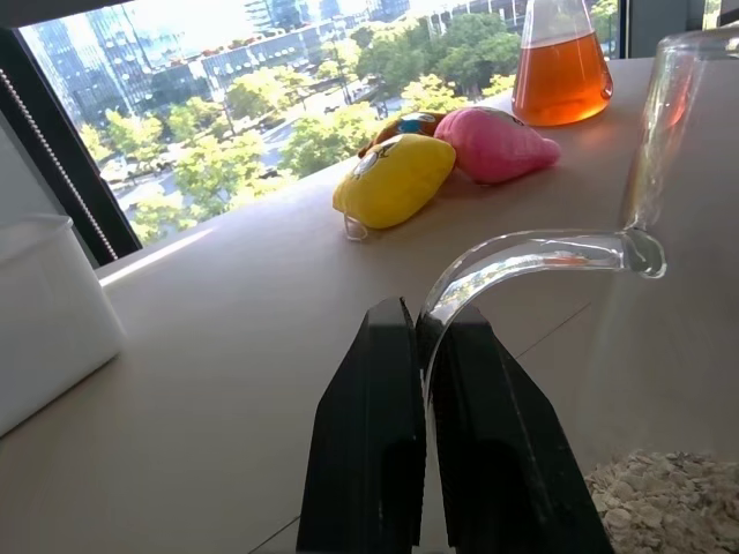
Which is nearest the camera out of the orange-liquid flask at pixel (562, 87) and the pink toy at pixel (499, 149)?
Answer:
pink toy
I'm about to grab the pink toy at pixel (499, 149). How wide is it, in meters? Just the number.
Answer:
0.055
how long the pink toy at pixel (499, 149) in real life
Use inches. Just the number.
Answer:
3.1
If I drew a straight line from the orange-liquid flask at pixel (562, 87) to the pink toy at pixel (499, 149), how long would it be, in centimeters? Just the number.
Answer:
14.1
